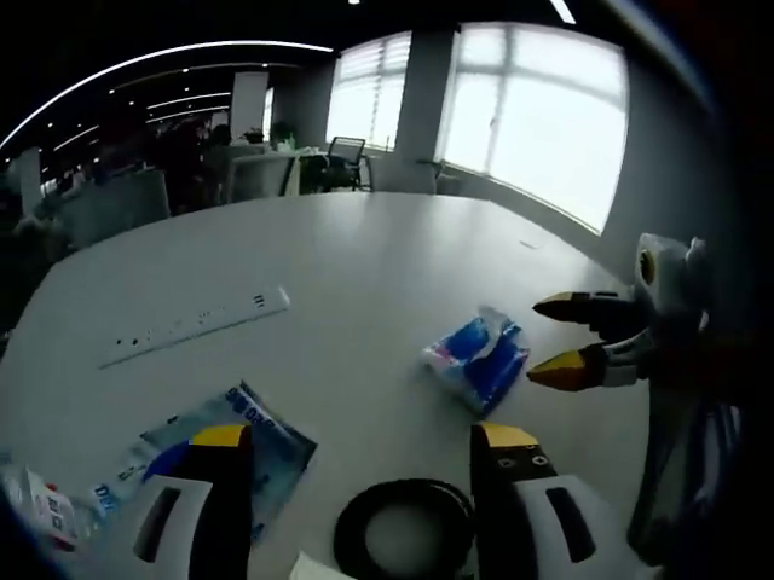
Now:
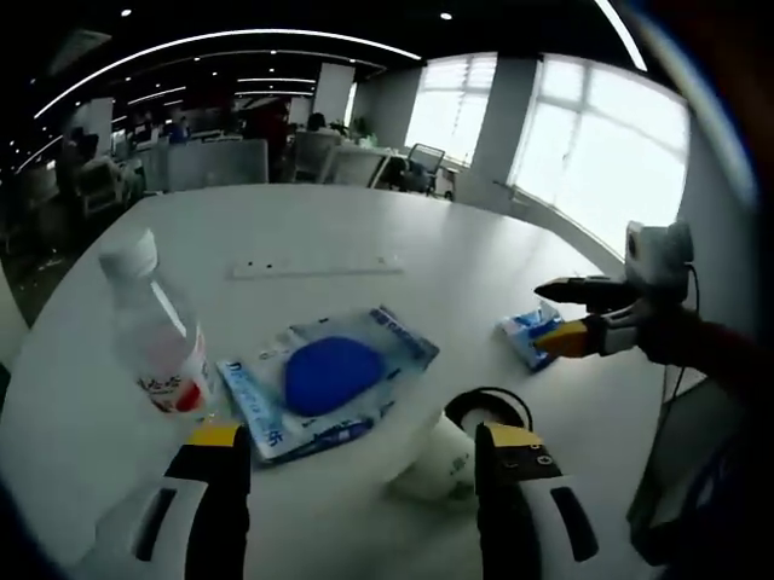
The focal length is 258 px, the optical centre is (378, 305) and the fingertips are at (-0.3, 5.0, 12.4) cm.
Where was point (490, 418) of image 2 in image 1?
[408, 516]
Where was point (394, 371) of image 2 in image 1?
[262, 479]
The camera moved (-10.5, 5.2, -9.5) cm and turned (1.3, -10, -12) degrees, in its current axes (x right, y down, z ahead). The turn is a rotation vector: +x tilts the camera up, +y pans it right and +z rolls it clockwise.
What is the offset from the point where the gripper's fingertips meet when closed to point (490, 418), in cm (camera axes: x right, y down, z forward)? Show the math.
Match in image 1: (408, 516)
Lens distortion: too large to triangulate
Depth ≈ 23.8 cm
Right of the camera ≈ 12.0 cm
Down from the camera ≈ 12.1 cm
Offset = (right, down, depth) - fingertips = (12.0, 12.1, 23.8) - (-0.3, 5.0, 12.4) = (12.3, 7.1, 11.4) cm
Would the fingertips close on that exact spot? no
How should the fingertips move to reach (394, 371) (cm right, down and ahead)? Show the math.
Match in image 1: (262, 479)
Lens distortion: too large to triangulate
Depth ≈ 26.1 cm
Right of the camera = (x - centre x) · depth / focal length = (394 - 378) · 26.1 / 258 = 1.6 cm
Down from the camera = (y - centre y) · depth / focal length = (371 - 305) · 26.1 / 258 = 6.7 cm
Offset = (right, down, depth) - fingertips = (1.6, 6.7, 26.1) - (-0.3, 5.0, 12.4) = (1.9, 1.7, 13.7) cm
Would the fingertips close on that exact spot? no
